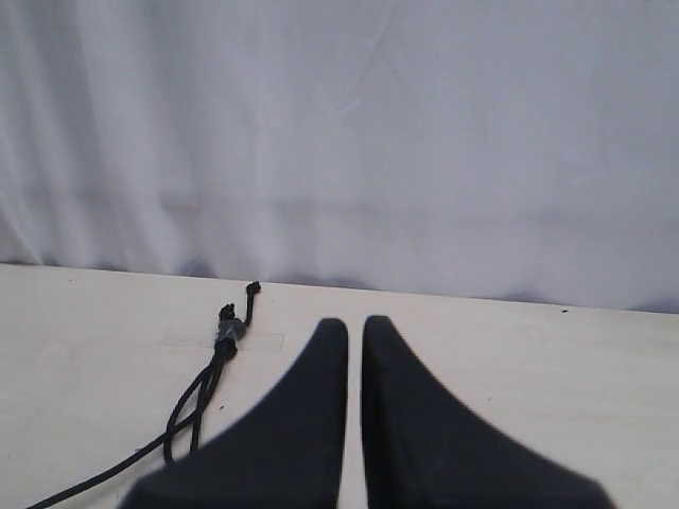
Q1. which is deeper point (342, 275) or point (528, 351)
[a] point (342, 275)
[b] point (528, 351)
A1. a

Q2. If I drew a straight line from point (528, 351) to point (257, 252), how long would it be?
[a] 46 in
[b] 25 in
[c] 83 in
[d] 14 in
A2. d

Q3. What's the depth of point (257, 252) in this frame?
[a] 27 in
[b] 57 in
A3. a

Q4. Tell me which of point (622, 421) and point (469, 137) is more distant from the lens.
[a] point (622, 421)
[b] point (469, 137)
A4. b

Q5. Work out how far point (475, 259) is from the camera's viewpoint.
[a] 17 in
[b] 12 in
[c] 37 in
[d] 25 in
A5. d

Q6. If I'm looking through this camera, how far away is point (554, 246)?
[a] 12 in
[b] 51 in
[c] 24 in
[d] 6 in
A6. c

